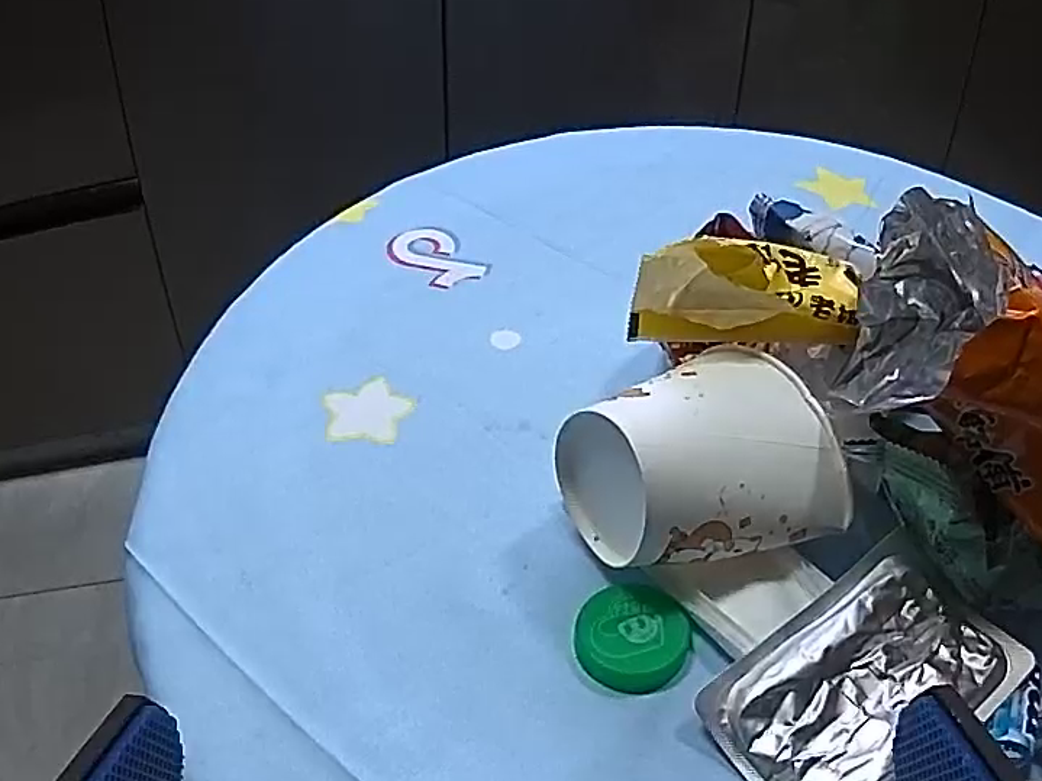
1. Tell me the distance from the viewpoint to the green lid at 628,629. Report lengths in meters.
0.276 meters.
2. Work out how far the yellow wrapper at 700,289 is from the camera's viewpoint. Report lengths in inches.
12.2 inches.
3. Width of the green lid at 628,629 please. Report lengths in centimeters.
3.6 centimeters.
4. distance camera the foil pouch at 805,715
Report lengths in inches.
9.8 inches.
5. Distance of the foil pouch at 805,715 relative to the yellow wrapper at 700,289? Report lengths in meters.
0.151 meters.
